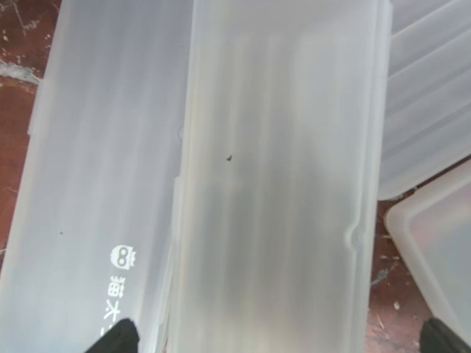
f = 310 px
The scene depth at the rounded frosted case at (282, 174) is 4 inches.
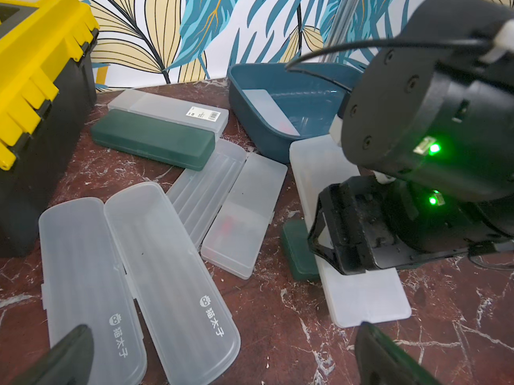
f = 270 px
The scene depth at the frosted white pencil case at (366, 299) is 9 inches.
